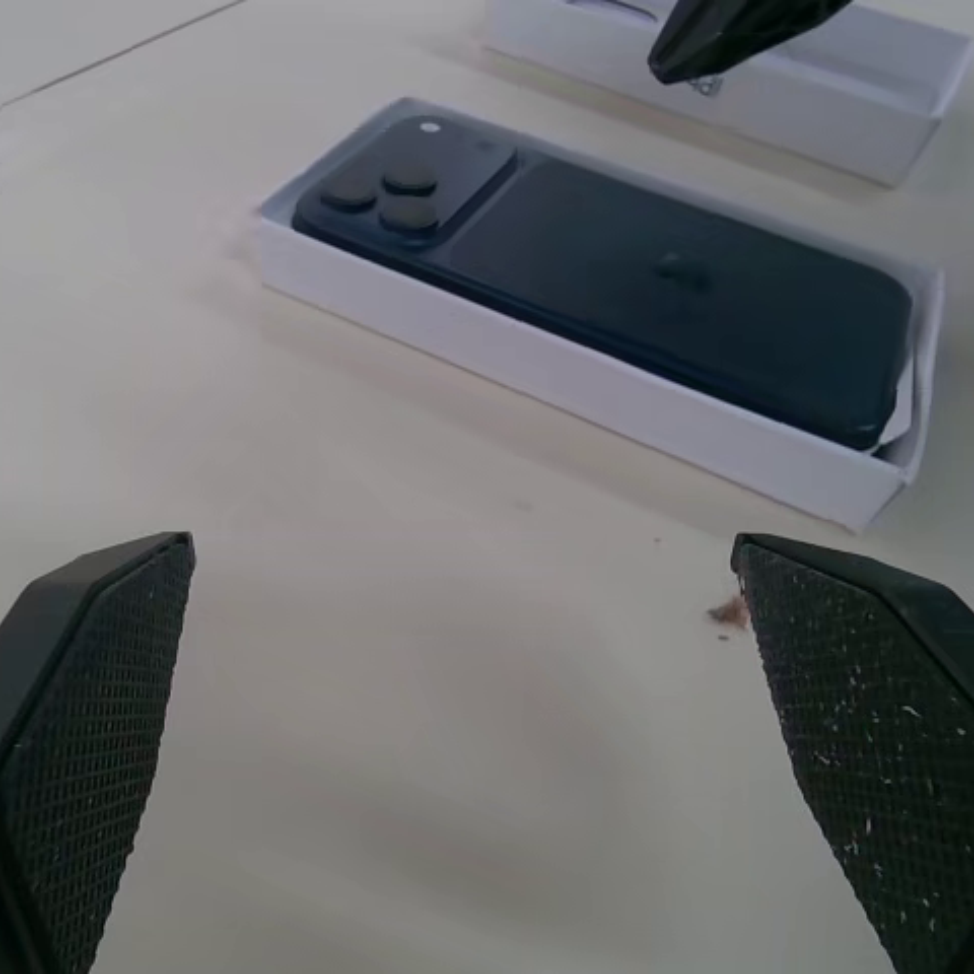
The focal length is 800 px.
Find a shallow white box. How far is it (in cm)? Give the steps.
Pixel: (565, 370)
Endpoints: (298, 177), (928, 414)
Size in pixels = sqrt((928 - 298)^2 + (414 - 177)^2) = 673 px
Actual size ≈ 18.2 cm
Depth = focal length * actual size / size in pixels = 800 * 18.2 / 673 = 21.6 cm
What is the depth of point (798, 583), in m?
0.088
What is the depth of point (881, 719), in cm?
7.2
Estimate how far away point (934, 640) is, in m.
0.068
